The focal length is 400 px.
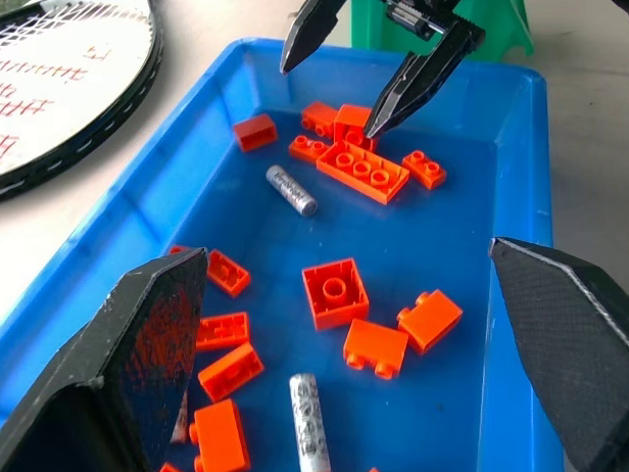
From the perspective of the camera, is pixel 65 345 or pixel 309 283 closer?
pixel 65 345

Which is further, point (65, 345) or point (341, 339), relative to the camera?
point (341, 339)

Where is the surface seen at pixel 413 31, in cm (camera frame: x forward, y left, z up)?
(24.9, -6.1, 12.7)

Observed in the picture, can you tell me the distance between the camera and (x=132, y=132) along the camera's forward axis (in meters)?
0.345

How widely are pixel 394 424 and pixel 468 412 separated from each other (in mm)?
36

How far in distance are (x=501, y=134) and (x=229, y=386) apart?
0.817 feet

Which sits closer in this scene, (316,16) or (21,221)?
(316,16)

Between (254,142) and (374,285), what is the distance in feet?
0.500

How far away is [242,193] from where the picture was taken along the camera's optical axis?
0.290m

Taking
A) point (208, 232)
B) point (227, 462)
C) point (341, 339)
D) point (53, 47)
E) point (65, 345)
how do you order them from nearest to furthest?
point (65, 345) < point (227, 462) < point (341, 339) < point (208, 232) < point (53, 47)

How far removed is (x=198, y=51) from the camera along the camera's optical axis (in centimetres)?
41.5

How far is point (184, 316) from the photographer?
83 millimetres

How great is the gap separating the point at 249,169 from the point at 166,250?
88 mm

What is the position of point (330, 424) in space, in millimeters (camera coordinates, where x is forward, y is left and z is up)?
(192, -8, -90)

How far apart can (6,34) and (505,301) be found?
581 millimetres

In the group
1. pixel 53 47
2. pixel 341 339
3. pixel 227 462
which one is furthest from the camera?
pixel 53 47

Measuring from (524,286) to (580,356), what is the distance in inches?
0.84

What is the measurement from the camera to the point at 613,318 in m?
0.061

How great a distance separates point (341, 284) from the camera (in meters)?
0.218

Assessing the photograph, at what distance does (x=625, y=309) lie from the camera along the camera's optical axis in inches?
2.47

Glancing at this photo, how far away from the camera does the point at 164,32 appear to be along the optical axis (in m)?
0.446

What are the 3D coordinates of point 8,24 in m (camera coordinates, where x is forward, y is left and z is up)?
(0.459, 0.350, 0.243)

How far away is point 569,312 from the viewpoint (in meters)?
0.070
